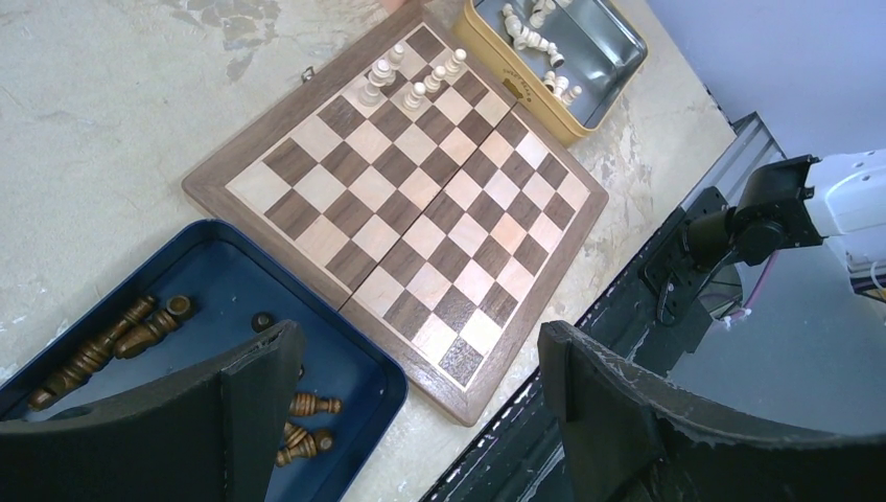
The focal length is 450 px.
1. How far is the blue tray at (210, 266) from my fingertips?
0.245m
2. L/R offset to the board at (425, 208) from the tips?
Left: 0.013m
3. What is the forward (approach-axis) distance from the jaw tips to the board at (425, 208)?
0.210m
